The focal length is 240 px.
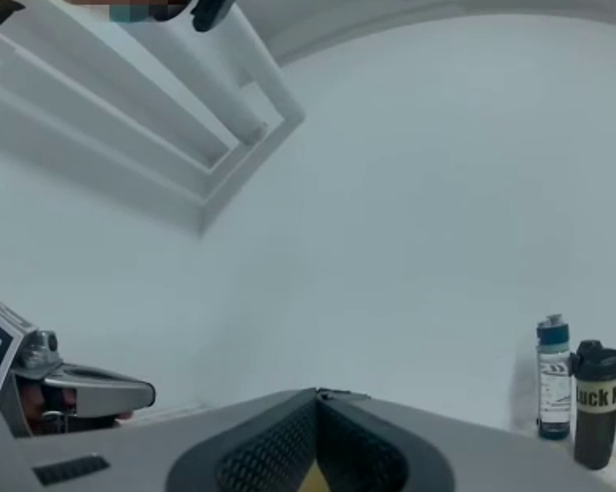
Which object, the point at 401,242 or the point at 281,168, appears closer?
the point at 401,242

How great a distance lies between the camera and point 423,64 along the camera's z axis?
0.736 metres

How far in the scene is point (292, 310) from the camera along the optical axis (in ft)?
2.294

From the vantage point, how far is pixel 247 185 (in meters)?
0.928

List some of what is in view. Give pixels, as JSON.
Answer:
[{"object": "clear bottle", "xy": [553, 377]}]

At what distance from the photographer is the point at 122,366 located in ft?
1.946

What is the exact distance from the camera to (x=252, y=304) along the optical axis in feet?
2.526

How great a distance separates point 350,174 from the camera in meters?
0.737

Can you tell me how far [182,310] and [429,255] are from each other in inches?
34.86

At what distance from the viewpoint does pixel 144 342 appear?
68.6cm

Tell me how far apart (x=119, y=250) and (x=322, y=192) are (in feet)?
2.320

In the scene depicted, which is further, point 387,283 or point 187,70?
point 187,70

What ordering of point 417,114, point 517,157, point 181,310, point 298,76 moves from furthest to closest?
point 298,76
point 181,310
point 417,114
point 517,157

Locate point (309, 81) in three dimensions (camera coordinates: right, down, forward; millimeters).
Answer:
(3, -732, 959)

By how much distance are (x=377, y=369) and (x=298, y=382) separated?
0.239 m

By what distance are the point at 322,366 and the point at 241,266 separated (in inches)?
17.42

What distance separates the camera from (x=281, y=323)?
0.705 meters

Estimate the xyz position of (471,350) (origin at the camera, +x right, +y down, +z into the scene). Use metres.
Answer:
(0.391, 0.244, 0.465)
